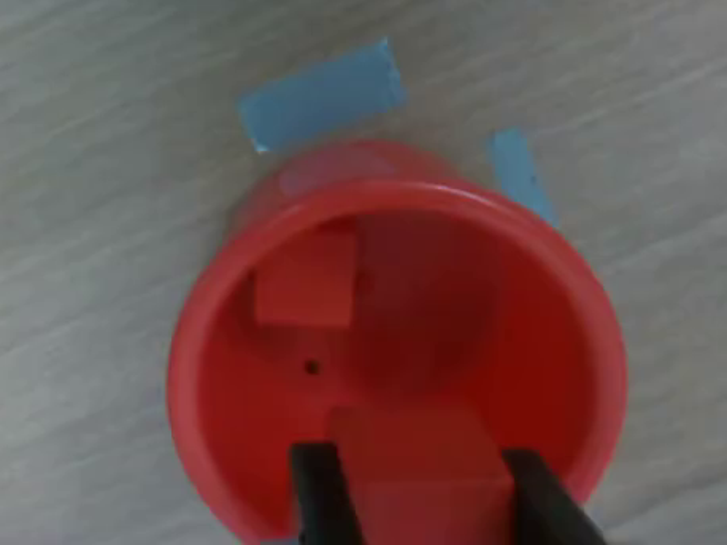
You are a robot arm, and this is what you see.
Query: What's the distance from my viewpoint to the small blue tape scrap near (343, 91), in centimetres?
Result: 26.2 cm.
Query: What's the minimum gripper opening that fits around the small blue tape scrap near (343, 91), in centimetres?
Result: 1.9 cm.
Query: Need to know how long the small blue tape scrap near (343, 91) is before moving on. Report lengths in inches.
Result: 1.7 in.
